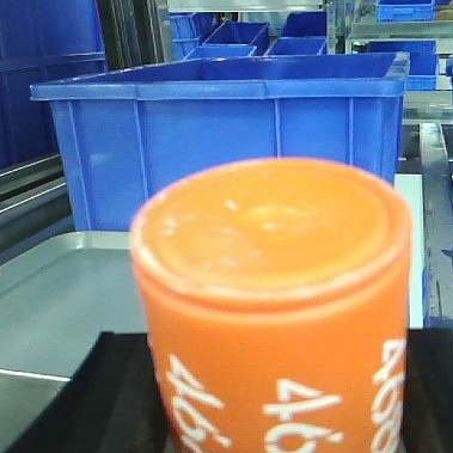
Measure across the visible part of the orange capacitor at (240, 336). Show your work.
Real span ≈ 3.9 cm
Opposite edges: (148, 336), (405, 336)
Apparent span = 405 - 148 = 257 px
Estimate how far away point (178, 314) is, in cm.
8.1
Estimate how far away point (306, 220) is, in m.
0.093
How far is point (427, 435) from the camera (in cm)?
9.0
